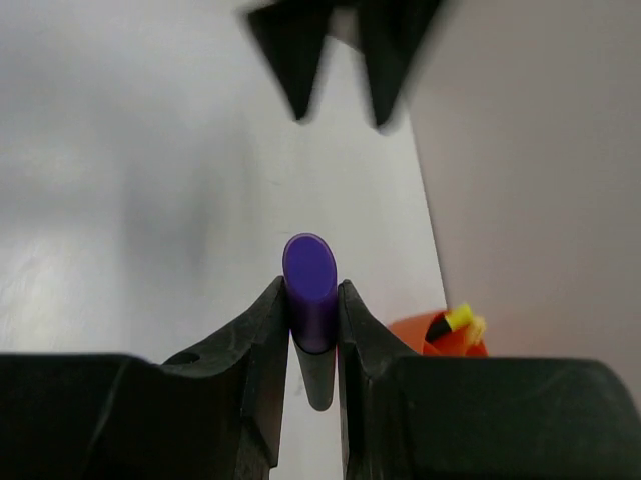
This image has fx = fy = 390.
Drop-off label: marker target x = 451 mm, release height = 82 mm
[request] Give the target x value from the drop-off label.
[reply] 451 mm
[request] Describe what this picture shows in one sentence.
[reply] A black two-fingered gripper holds a pen or marker with a purple end above a pale surface, with an orange container holding yellow items in the background.
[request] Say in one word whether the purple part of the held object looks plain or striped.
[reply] Plain
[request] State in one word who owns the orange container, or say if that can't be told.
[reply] Unknown
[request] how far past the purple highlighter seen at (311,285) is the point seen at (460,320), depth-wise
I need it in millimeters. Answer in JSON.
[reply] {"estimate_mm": 371}
